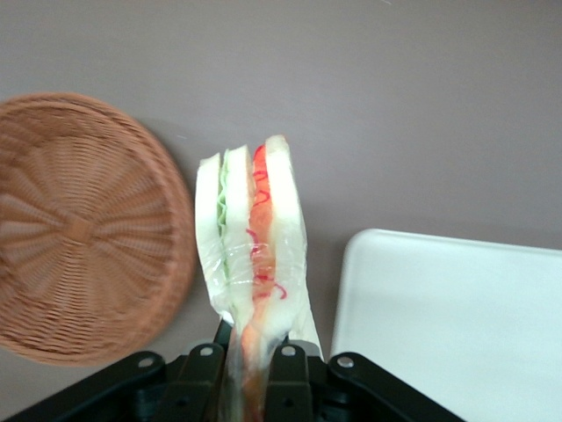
> Depth reading at the surface at (x=94, y=241)? Reply in plain English.
About 0.400 m.
> The surface at (x=201, y=150) — depth? Reply in plain English.
I'd say 0.397 m.
> how far apart the surface at (x=170, y=55) and the surface at (x=125, y=40)
Reply in plain English.
That's roughly 0.056 m.
